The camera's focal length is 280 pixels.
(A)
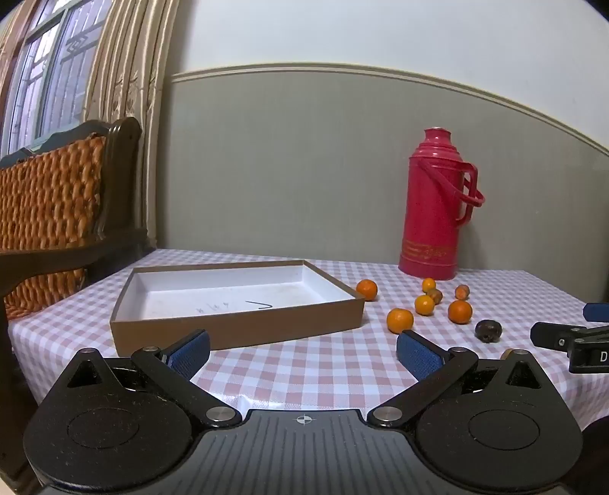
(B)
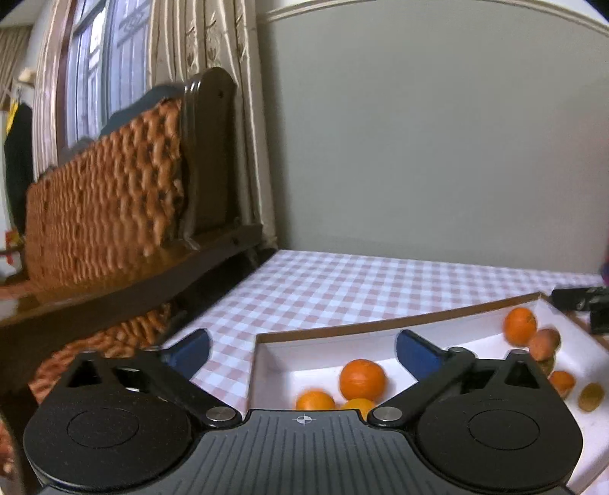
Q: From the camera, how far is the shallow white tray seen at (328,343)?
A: 24.2 cm.
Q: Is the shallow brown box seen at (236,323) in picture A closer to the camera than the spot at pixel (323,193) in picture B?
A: Yes.
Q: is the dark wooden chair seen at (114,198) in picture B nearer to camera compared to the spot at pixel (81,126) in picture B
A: Yes.
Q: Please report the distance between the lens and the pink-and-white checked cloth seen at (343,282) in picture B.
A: 43.1 cm.
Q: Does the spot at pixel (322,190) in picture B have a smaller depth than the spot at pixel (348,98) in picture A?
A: Yes.
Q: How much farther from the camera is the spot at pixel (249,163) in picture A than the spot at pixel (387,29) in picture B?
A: 36.3 cm.
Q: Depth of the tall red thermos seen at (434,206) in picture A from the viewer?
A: 60.1 cm.
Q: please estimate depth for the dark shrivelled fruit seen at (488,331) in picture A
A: 33.3 cm.
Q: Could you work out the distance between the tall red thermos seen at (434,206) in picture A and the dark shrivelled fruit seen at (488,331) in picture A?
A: 35.3 cm.
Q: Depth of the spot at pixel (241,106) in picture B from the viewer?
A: 51.0 cm.
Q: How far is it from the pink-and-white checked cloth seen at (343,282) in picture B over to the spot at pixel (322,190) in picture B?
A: 22.3 cm.
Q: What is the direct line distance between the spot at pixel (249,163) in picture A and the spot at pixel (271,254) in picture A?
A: 26.7 cm.
